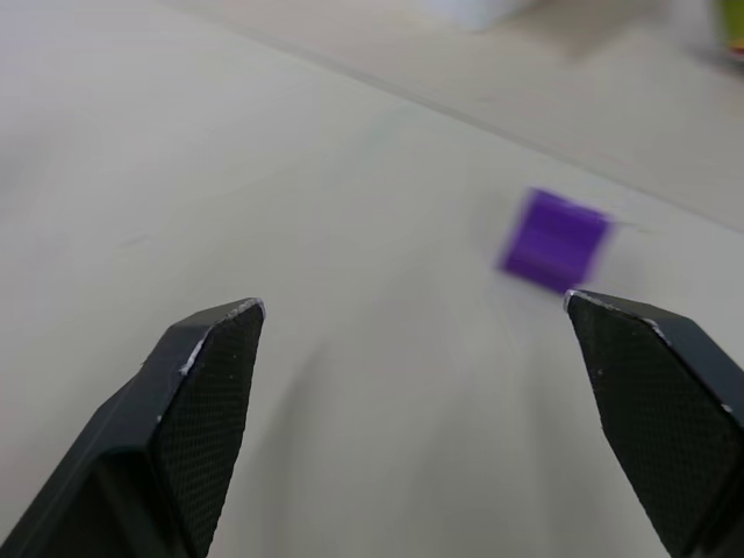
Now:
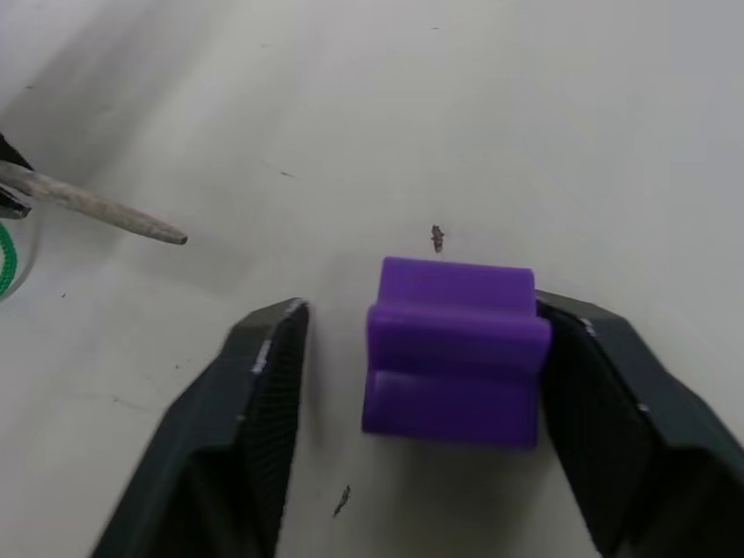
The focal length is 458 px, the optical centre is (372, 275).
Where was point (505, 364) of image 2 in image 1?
moved
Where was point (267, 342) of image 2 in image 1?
on the gripper
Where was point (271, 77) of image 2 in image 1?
[34, 304]
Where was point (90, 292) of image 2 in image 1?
out of view
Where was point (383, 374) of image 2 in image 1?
moved
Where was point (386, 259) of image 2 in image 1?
moved
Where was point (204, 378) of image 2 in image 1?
on the gripper
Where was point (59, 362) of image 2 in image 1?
out of view
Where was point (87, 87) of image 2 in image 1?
out of view
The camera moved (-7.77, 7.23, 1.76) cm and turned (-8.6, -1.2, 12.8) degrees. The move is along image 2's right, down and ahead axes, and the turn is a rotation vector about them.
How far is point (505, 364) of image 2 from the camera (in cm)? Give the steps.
In image 1: it moved, so can't triangulate
Depth ~ 8.2 cm
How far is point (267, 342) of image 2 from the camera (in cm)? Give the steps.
In image 1: it moves with the camera, so can't triangulate
Depth ~ 8.0 cm
